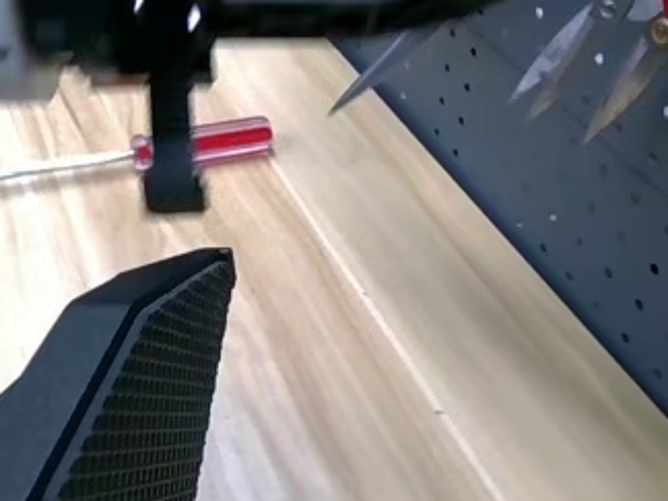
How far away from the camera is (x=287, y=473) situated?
13.70 inches

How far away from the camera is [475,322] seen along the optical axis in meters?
0.416

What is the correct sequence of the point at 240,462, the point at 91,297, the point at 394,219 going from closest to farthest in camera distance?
the point at 91,297
the point at 240,462
the point at 394,219

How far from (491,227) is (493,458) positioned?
0.161m

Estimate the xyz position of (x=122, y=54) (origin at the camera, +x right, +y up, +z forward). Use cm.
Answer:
(-4.2, 4.0, 16.7)

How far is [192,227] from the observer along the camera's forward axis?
466 millimetres

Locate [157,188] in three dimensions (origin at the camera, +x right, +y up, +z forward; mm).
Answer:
(-36, 13, 172)

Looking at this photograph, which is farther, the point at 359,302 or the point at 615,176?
the point at 359,302

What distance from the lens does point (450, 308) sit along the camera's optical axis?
0.423 m

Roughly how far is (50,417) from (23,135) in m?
0.491

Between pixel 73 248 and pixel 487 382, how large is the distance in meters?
0.230

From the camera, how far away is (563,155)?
0.402 m

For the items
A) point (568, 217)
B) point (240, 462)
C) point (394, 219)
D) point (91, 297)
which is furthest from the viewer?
point (394, 219)

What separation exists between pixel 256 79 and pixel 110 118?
0.349ft

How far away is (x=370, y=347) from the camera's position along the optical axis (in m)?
0.403

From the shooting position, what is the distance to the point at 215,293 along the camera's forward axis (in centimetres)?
10.0

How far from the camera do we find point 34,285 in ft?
1.403

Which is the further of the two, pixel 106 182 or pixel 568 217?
pixel 106 182

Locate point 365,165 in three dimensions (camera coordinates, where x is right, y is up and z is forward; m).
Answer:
(0.021, 0.054, 0.514)

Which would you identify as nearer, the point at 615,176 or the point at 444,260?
the point at 615,176

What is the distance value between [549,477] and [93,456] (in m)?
0.312

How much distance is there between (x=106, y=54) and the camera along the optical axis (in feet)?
0.541
